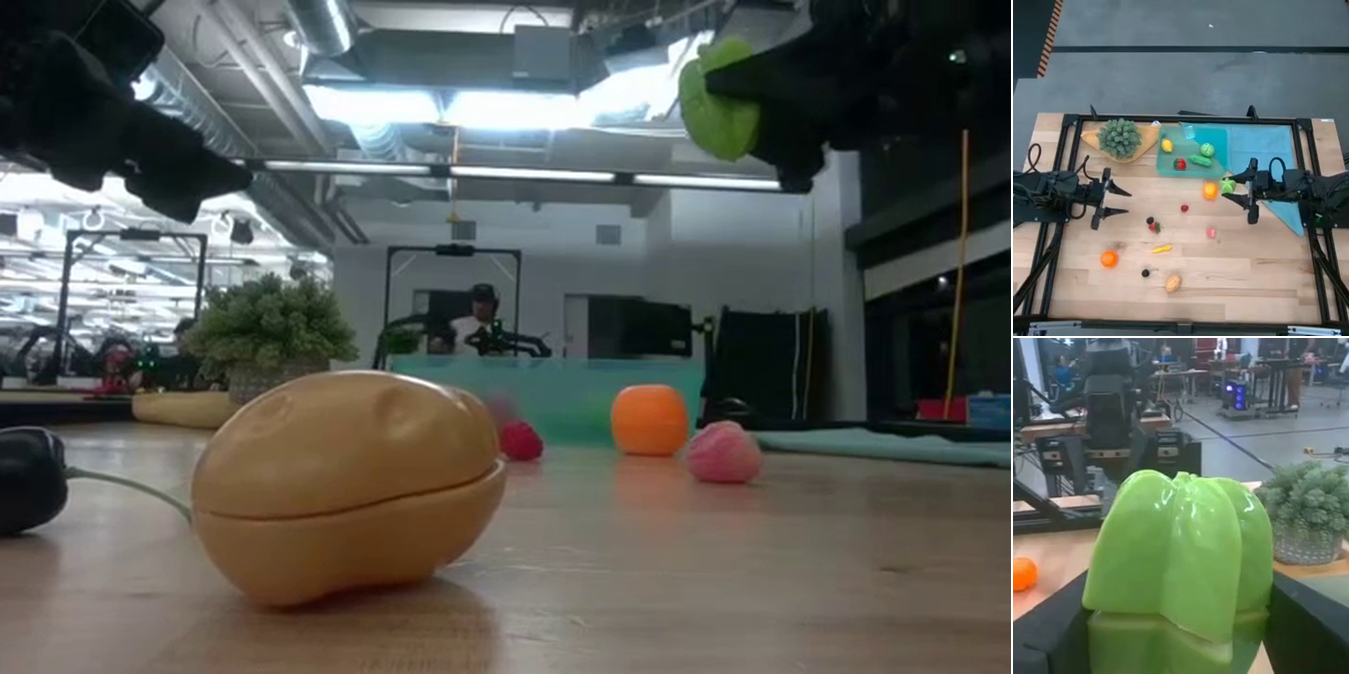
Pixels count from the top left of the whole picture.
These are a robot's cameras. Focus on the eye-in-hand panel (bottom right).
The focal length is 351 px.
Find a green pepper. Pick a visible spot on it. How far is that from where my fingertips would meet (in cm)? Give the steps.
Where the fingertips would meet: pixel (1177, 589), depth: about 10.9 cm
Green pepper: pixel (1177, 593), depth: about 7.8 cm
Forward = object depth - fingertip depth = 7.8 - 10.9 = -3.1 cm
Right of the fingertips: about -0.3 cm
Down from the fingertips: about -0.4 cm
Distance = sqrt(forward^2 + right^2 + down^2) = sqrt((-3.1)^2 + (-0.3)^2 + (-0.4)^2) = 3.1 cm
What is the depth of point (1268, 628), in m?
0.09
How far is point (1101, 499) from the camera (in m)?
0.78
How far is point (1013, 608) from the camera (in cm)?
46.4
